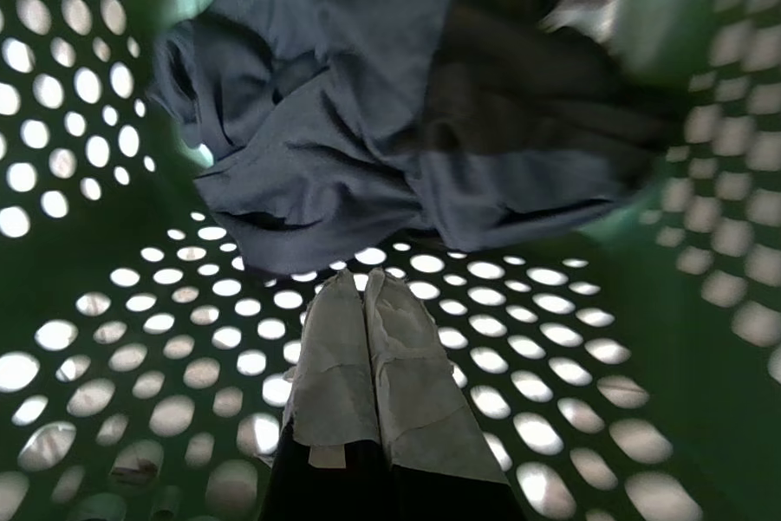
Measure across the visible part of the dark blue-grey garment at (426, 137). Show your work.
Real size ~ 27.0 cm
Endpoints: (183, 137), (666, 137)
Size in pixels = 666 - 183 = 483 px
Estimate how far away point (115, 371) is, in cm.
25.2
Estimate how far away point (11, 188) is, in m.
0.272
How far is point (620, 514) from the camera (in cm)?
18.7
